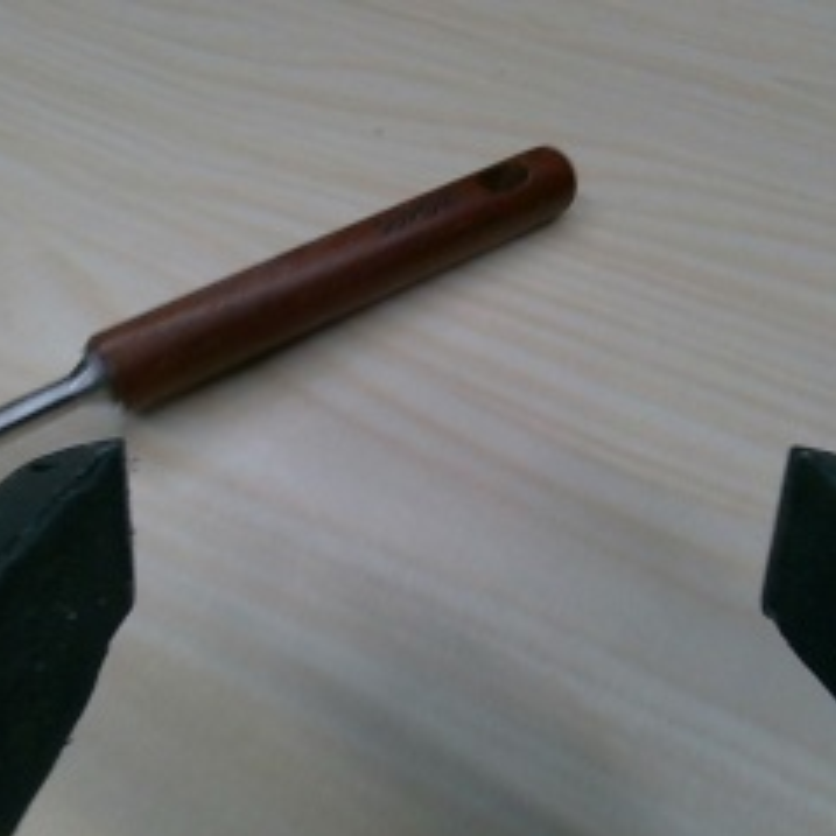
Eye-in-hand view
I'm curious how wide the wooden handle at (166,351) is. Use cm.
Around 1.7 cm across.
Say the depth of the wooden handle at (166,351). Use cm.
That's 15.8 cm.
